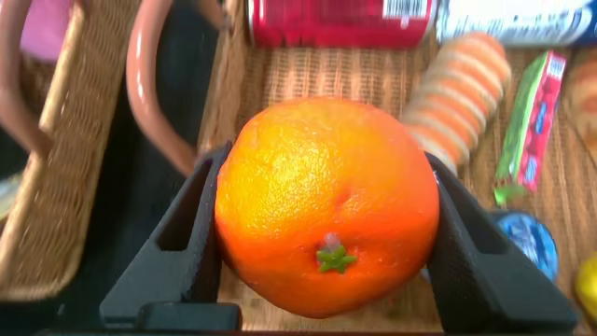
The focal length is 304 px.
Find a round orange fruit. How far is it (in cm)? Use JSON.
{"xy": [327, 207], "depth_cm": 7.9}
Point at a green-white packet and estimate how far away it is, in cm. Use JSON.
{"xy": [527, 112], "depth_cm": 24.5}
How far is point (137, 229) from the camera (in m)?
0.24
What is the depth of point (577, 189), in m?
0.26
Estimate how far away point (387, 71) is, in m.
0.28
